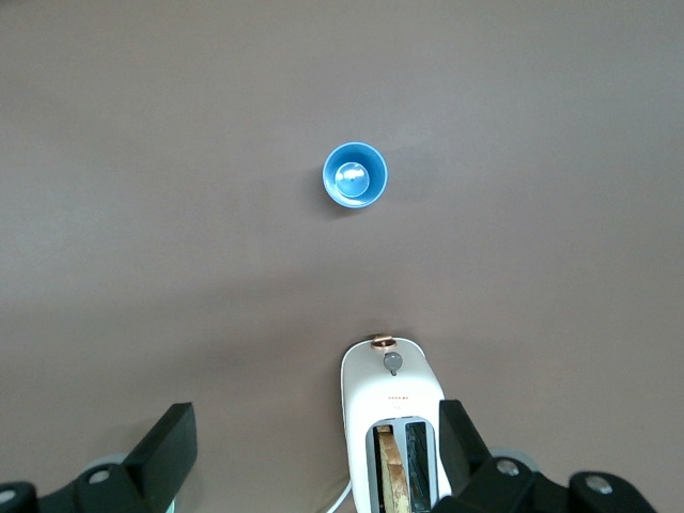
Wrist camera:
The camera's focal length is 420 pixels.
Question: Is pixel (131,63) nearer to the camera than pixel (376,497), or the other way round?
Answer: Pixel (376,497)

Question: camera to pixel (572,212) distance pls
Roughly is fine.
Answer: 64 cm

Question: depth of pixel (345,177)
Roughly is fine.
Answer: 59 cm

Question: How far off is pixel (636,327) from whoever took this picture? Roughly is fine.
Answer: 66 cm

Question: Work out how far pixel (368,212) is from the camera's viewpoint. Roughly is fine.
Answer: 64 cm

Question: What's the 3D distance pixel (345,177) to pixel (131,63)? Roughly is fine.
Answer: 36 cm

